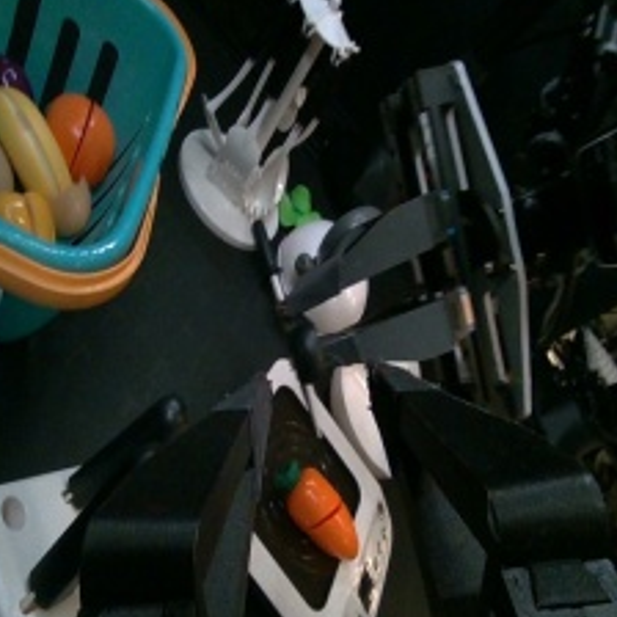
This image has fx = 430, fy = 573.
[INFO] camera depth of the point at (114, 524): 7 centimeters
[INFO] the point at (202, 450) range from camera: 9 centimeters
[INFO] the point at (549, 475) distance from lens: 8 centimeters
